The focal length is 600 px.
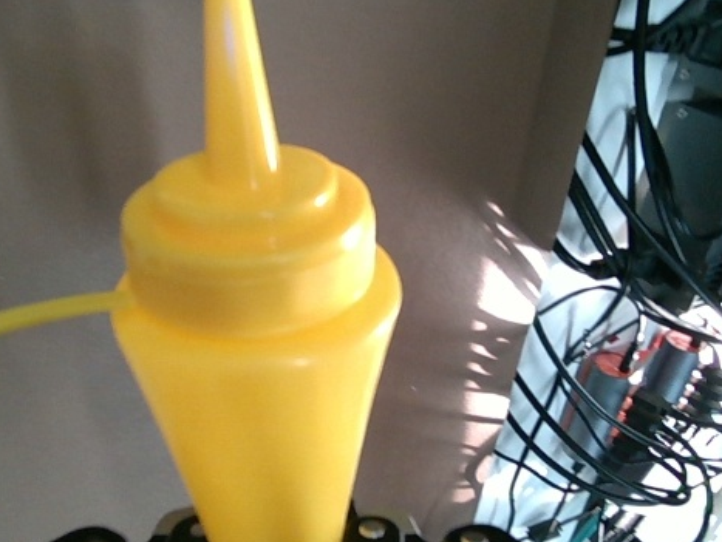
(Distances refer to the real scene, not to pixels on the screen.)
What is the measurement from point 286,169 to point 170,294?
0.086ft

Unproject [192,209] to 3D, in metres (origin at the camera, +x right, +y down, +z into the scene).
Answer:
(-0.023, -0.008, 0.080)

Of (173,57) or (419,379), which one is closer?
(173,57)

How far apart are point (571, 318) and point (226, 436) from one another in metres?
0.37

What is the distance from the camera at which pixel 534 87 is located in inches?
11.69

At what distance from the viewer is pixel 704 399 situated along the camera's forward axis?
0.50 metres

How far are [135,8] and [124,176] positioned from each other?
0.197 ft

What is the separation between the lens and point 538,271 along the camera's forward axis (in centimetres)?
37.5

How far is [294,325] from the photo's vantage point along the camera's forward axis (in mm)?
84

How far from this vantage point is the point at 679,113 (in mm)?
337

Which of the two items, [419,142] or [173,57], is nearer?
[173,57]

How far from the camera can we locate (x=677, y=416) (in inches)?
18.99

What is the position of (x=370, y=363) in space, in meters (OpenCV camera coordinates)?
(0.001, 0.014, 0.094)

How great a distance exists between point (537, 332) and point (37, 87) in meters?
0.33

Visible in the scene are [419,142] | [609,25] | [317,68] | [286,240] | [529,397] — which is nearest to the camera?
[286,240]

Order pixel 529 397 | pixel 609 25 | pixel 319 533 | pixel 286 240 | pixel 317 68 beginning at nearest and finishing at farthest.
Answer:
pixel 286 240, pixel 319 533, pixel 317 68, pixel 609 25, pixel 529 397

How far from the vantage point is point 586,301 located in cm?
41.2

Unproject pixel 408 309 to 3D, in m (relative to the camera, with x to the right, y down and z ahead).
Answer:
(0.026, 0.022, 0.335)

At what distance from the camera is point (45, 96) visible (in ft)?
0.64

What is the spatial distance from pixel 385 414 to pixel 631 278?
17.3 centimetres

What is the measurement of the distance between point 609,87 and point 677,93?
0.04 meters

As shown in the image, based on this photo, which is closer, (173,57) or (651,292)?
(173,57)

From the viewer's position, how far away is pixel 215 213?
0.264ft
